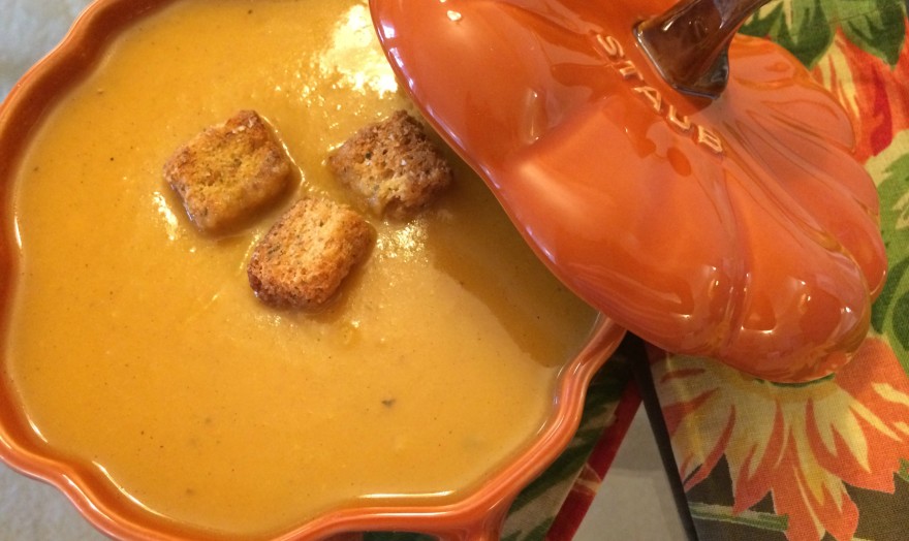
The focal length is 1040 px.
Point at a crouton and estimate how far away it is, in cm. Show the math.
Position in the image: (229, 171)
Endpoints: (183, 202), (277, 139)
Size in the image = √((277 - 183)² + (202 - 139)²) = 113 px
Physical size ≈ 2.1 cm
Depth = focal length · physical size / size in the image = 1040 · 2.1 / 113 = 19.3 cm
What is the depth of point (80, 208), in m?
0.20
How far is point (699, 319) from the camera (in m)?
0.16
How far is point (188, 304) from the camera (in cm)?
19.2
